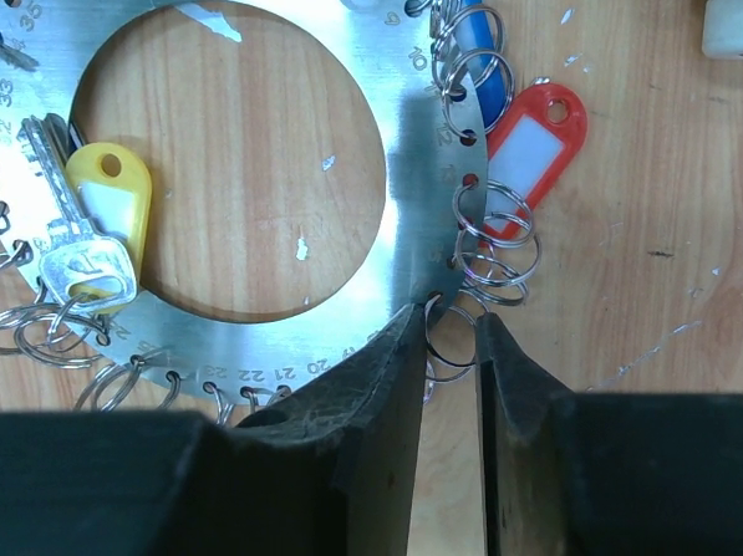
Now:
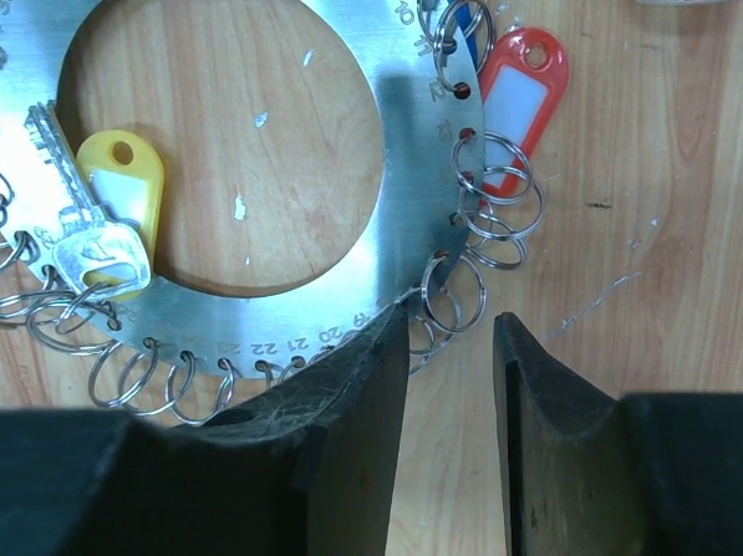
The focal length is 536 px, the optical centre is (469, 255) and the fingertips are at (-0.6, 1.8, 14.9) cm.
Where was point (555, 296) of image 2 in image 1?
[613, 343]
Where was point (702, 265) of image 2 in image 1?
out of view
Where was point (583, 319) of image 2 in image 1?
[640, 366]
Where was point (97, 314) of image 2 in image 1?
[91, 330]
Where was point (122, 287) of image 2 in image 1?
[108, 301]
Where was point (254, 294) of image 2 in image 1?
[246, 320]
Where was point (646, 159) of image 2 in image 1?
[709, 209]
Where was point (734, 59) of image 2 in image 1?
out of view
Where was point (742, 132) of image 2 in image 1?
out of view
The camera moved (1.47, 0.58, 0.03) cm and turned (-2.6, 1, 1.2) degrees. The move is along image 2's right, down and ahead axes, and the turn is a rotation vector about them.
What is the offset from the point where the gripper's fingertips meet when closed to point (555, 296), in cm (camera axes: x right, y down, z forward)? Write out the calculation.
Same point in image 1: (613, 343)
Lens distortion: small
Without the rotation = (613, 343) rotated by (2.6, -1, -1.2) degrees = (604, 315)
Shift in x = 604 - 555 = 49 px
Pixels from centre = 604 - 469 = 135 px
Depth = (focal length * move right - pixels from centre * move ahead) / shift = (536 * 1.47 - 135 * 0.03) / 49 = (787.92 - 4.05) / 49 = 783.87 / 49 = 16.0 cm
Right of the camera = (x - centre x) * depth / focal length = (555 - 469) * 16.0 / 536 = 2.6 cm
Down from the camera = (y - centre y) * depth / focal length = (296 - 255) * 16.0 / 536 = 1.2 cm
Offset = (right, down, depth) - fingertips = (2.6, 1.2, 16.0) - (-0.6, 1.8, 14.9) = (3.2, -0.6, 1.1) cm
Is that point where the fingertips would close? maybe
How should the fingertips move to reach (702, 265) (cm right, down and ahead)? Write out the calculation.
Same point in image 1: out of view, so can't triangulate
Estimated depth ≈ 15.9 cm
Right of the camera = (x - centre x) * depth / focal length = (702 - 469) * 15.9 / 536 = 6.9 cm
Down from the camera = (y - centre y) * depth / focal length = (265 - 255) * 15.9 / 536 = 0.3 cm
Offset = (right, down, depth) - fingertips = (6.9, 0.3, 15.9) - (-0.6, 1.8, 14.9) = (7.5, -1.5, 1.0) cm
Is that point where the fingertips would close? no
